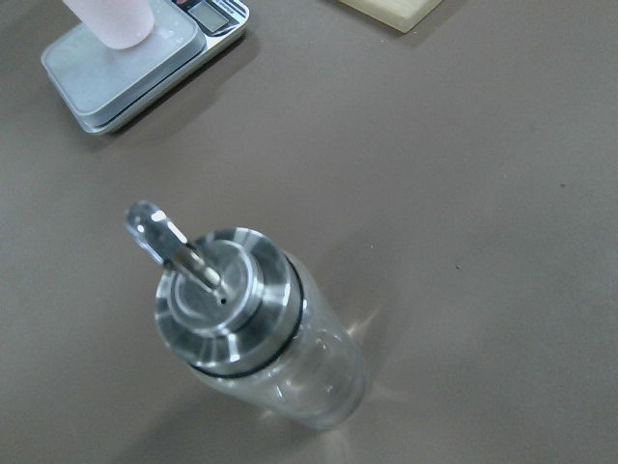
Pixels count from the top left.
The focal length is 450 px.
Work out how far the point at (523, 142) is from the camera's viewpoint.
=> 337 mm
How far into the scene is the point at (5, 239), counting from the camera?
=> 427 mm
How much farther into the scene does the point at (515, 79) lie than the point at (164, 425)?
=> 53 mm
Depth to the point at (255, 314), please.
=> 150 mm
